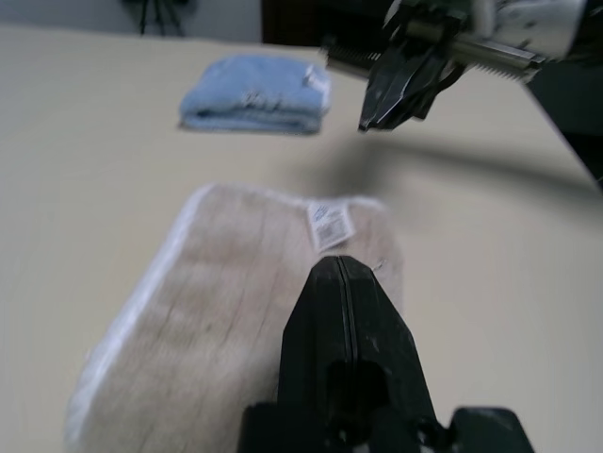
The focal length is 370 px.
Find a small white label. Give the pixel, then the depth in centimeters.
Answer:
[329, 225], 22.2 centimeters

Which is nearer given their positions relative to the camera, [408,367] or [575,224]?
[408,367]

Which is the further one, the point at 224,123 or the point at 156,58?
the point at 156,58

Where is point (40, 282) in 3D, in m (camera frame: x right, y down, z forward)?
(-0.168, 0.034, 0.237)

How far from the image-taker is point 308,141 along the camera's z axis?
40.1 cm

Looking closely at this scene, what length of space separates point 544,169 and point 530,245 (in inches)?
5.31

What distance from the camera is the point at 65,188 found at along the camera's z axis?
1.051 ft

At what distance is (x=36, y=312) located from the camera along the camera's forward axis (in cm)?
21.9

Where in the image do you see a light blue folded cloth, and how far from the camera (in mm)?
(254, 92), 390 mm

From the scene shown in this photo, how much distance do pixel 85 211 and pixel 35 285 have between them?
0.258 ft

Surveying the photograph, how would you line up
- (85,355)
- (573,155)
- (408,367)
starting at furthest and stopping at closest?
(573,155) → (85,355) → (408,367)

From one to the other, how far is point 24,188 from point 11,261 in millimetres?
100

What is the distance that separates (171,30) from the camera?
226.9 centimetres

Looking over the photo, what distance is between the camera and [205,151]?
37.7cm

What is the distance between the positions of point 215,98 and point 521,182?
0.32 m

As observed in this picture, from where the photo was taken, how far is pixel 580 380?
19.5 centimetres

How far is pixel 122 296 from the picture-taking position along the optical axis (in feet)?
0.75

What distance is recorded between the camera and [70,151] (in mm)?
371

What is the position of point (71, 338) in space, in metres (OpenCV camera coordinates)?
(-0.129, 0.060, 0.206)
